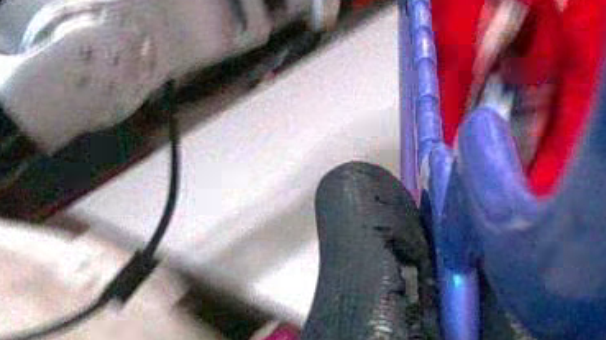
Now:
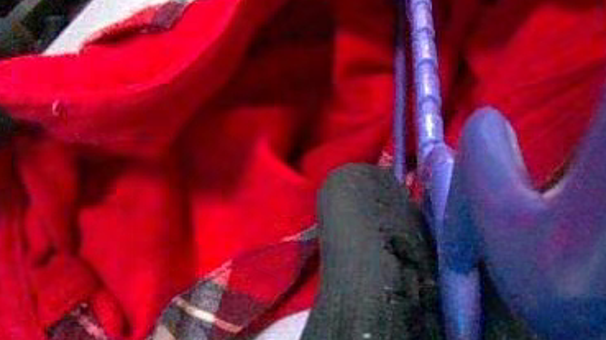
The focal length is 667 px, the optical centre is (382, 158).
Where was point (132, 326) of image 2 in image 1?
hidden
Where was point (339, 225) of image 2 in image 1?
on the gripper
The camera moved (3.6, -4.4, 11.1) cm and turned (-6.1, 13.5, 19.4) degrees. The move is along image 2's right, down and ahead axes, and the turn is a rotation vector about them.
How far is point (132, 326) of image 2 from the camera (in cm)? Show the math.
Match in image 1: hidden, so can't triangulate
Estimated depth ~ 20.8 cm
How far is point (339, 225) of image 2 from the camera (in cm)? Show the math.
Match in image 1: it moves with the camera, so can't triangulate
Estimated depth ~ 7.8 cm
